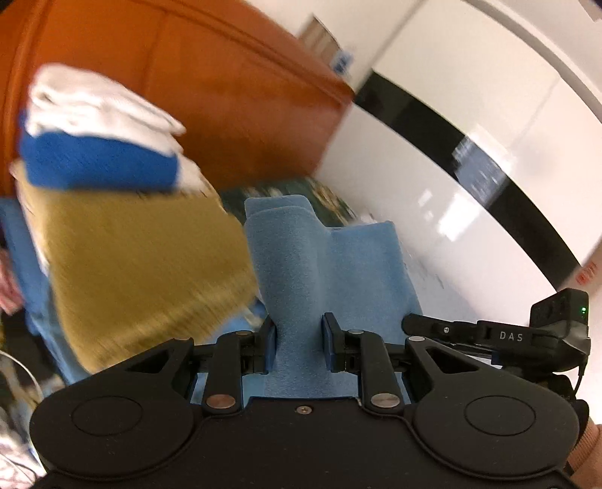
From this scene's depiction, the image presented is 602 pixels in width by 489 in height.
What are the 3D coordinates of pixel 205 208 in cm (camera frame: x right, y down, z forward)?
(-14.3, -5.9, 38.5)

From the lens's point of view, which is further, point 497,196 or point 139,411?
point 497,196

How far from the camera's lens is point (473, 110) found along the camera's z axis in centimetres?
138.8

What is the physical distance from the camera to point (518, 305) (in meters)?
1.56

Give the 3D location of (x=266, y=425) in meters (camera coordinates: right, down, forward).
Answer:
(-0.008, 0.038, 0.052)

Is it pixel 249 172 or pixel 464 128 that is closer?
pixel 249 172

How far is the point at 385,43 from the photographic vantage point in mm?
1439

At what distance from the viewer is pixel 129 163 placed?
0.31m

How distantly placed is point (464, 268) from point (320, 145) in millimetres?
1234

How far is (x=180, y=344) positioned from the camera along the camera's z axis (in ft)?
0.28

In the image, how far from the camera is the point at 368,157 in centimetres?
175.6

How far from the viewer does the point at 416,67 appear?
4.763ft

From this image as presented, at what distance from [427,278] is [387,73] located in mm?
1350

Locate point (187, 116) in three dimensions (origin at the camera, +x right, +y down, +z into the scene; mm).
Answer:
(-293, -333, 603)

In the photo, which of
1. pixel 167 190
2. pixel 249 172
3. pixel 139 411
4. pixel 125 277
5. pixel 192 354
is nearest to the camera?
pixel 139 411

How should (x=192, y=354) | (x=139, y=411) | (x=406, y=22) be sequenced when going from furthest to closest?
1. (x=406, y=22)
2. (x=192, y=354)
3. (x=139, y=411)

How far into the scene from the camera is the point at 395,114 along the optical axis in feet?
5.28

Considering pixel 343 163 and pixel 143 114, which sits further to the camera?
pixel 343 163

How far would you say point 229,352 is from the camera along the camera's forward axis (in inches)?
3.23

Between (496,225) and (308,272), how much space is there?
6.128ft

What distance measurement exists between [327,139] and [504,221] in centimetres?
125.9

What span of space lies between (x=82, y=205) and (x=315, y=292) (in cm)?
28.9

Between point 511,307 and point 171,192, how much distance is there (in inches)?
84.09
